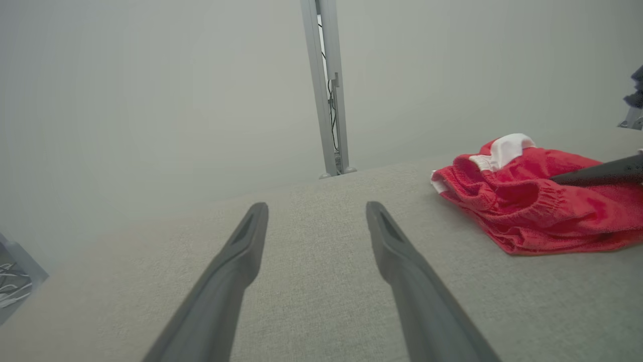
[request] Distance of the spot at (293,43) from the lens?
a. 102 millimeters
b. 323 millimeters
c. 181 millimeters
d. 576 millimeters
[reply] d
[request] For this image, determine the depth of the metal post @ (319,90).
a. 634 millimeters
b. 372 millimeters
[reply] a
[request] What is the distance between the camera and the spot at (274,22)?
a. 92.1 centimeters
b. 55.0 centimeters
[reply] b
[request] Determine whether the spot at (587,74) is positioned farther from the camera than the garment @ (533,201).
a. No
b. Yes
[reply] b
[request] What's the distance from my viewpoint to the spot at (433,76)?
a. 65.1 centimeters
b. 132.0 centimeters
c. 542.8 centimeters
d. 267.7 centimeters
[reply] a
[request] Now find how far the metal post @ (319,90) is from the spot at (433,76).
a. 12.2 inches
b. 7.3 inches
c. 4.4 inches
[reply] a
